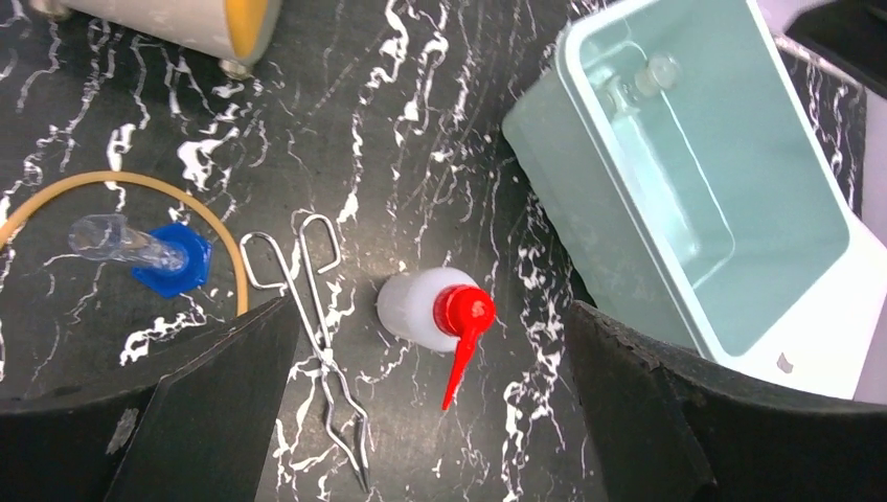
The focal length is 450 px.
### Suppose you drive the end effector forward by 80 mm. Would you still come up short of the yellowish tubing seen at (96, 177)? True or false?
True

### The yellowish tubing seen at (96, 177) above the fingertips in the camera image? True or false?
True

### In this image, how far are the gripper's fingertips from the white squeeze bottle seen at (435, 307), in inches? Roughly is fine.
Around 6 in

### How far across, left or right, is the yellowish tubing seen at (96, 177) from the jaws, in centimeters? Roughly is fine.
Left: 25 cm

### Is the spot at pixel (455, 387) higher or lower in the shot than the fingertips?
Lower

